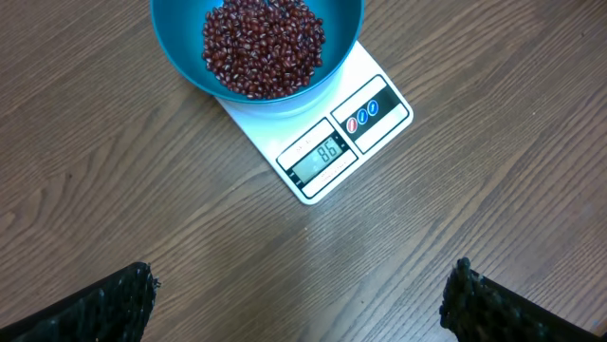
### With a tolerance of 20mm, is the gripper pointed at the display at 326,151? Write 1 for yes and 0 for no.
0

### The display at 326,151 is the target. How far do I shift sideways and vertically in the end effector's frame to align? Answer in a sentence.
The gripper should go 22mm right and 48mm down.

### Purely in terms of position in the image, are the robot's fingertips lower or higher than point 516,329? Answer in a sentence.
The robot's fingertips are higher in the image.

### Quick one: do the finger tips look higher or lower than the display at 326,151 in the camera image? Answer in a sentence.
In the camera image, the finger tips appear lower than the display at 326,151.

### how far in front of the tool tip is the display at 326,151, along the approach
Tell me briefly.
Approximately 222mm.

